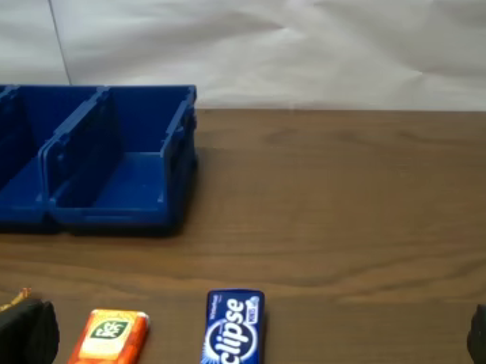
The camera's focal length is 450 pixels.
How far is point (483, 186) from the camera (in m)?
0.445
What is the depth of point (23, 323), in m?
0.084
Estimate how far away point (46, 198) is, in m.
0.348
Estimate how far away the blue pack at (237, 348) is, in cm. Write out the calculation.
Real span ≈ 3.5 cm
Endpoints: (202, 348), (262, 348)
Span in pixels = 262 − 202 = 60 px
Distance = focal length × real span / span in pixels = 450 × 3.5 / 60 = 26.2 cm
